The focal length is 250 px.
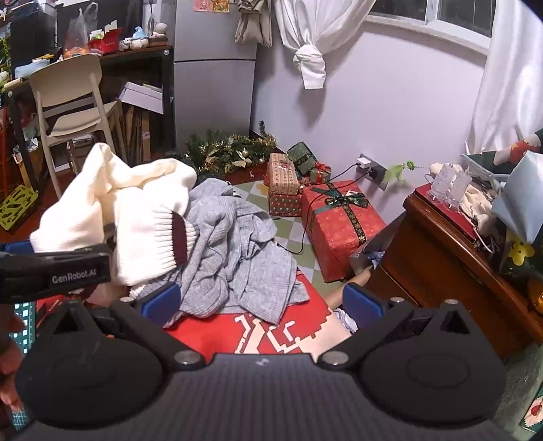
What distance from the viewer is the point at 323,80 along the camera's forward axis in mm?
968

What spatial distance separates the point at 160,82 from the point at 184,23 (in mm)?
397

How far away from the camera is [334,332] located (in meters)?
0.238

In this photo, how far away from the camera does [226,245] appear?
0.866ft

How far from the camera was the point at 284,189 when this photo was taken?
1.042 m

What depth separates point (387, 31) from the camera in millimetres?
666

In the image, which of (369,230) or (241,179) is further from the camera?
(241,179)

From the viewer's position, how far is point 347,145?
107.5 centimetres

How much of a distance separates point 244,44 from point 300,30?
43.1 cm

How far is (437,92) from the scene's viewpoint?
61.5 centimetres

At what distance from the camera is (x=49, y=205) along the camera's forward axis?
106.1 cm

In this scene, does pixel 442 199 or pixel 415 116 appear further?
pixel 415 116

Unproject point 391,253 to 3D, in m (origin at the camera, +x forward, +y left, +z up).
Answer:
(0.594, -0.338, -0.080)

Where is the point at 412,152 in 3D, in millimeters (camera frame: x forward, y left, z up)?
(791, -563, 264)

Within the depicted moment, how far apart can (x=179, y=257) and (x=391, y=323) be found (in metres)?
0.193

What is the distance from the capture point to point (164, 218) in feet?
0.720

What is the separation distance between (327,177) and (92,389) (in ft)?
3.815

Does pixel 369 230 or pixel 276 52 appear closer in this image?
pixel 369 230

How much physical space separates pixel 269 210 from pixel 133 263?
3.145 ft

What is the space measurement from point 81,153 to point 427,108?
69.11 inches

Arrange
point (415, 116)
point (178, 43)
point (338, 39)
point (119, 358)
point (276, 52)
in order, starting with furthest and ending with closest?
1. point (276, 52)
2. point (178, 43)
3. point (338, 39)
4. point (415, 116)
5. point (119, 358)

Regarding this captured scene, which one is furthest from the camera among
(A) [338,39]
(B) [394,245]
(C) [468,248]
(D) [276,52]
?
(D) [276,52]

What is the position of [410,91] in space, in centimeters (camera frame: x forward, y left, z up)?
(70.8, -54.3, 47.8)
